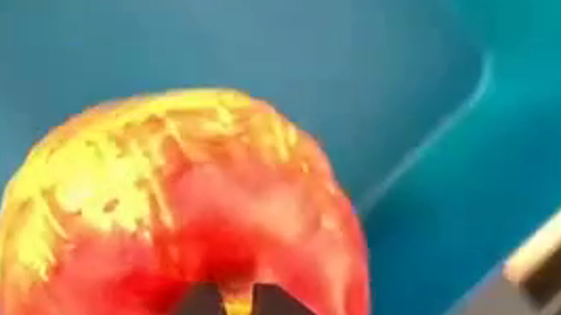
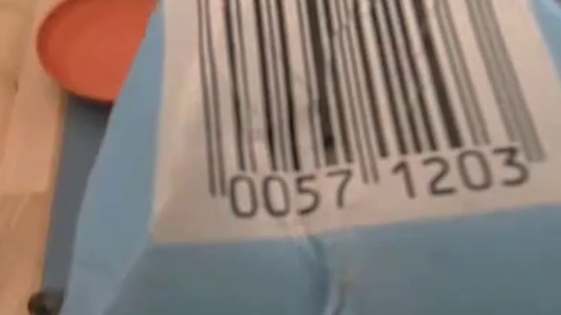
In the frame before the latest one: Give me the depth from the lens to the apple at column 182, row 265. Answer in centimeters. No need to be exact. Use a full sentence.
From where the picture was taken, the apple at column 182, row 265 is about 11 cm away.
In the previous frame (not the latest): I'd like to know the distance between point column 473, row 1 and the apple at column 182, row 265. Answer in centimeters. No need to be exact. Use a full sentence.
Point column 473, row 1 and the apple at column 182, row 265 sit about 19 cm from each other.
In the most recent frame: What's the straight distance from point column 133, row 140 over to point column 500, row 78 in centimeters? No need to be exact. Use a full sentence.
The distance from point column 133, row 140 to point column 500, row 78 is 5 cm.
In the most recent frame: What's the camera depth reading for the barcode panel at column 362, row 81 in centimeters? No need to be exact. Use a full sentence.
Seen from the camera, the barcode panel at column 362, row 81 lies at a depth of 6 cm.
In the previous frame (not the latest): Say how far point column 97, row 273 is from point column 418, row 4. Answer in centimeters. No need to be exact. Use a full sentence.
The Euclidean distance from point column 97, row 273 to point column 418, row 4 measures 20 cm.
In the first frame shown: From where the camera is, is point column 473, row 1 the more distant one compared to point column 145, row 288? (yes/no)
Yes
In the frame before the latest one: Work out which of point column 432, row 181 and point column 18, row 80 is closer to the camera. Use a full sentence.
Weighing point column 432, row 181 against point column 18, row 80 for camera distance, the nearer is point column 18, row 80.
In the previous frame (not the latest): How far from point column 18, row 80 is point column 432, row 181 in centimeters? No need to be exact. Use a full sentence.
From point column 432, row 181 to point column 18, row 80 it is 16 cm.
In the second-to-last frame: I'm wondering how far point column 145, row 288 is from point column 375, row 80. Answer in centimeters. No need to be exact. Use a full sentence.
Going straight from point column 375, row 80 to point column 145, row 288 covers 18 cm.
